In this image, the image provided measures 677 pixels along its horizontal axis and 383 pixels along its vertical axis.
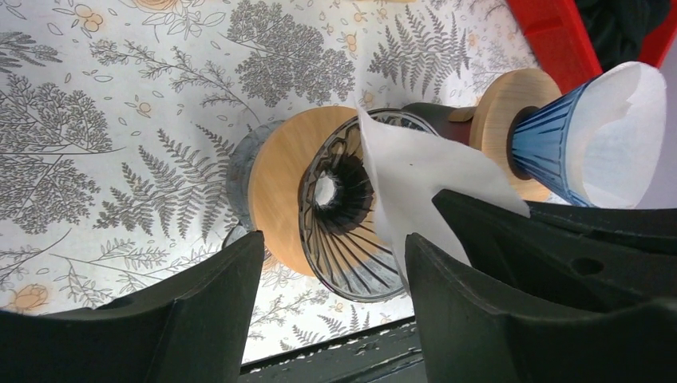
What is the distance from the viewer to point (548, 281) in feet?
0.442

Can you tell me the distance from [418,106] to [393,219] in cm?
22.8

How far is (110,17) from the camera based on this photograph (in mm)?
246

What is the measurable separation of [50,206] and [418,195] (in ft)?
0.848

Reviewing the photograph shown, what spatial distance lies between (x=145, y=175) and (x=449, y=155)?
234mm

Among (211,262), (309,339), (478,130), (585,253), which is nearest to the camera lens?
(211,262)

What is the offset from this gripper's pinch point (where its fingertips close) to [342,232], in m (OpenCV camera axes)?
(0.004, 0.007, 0.091)

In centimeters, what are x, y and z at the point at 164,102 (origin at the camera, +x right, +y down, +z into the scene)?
(-14.0, -7.4, 27.1)

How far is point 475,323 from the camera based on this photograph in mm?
76

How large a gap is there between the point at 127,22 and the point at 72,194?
5.25 inches

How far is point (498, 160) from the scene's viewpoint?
26.5 centimetres

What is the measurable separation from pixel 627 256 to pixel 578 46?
42.6 cm

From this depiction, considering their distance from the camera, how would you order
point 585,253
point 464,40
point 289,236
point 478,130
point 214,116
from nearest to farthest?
point 585,253 < point 289,236 < point 478,130 < point 214,116 < point 464,40

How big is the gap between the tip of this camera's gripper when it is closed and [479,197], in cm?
7.4

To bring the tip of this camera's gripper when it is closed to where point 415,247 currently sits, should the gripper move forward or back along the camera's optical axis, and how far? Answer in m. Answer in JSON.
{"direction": "back", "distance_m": 0.018}

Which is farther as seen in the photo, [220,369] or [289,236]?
[289,236]

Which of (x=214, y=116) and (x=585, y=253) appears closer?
(x=585, y=253)

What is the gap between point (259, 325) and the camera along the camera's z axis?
34.1cm

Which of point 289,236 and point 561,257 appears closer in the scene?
point 561,257

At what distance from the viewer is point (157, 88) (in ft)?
0.877

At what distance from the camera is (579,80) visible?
1.560 ft

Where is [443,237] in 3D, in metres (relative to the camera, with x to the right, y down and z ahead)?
(0.053, 0.022, 0.177)

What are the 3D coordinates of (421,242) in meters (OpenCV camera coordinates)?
(0.031, 0.018, 0.128)

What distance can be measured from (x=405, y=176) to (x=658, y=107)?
19.5 cm

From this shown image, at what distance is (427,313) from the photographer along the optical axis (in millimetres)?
114

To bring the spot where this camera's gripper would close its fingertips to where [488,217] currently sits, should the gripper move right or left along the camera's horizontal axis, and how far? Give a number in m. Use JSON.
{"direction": "right", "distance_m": 0.069}

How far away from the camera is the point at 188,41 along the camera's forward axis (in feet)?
0.898
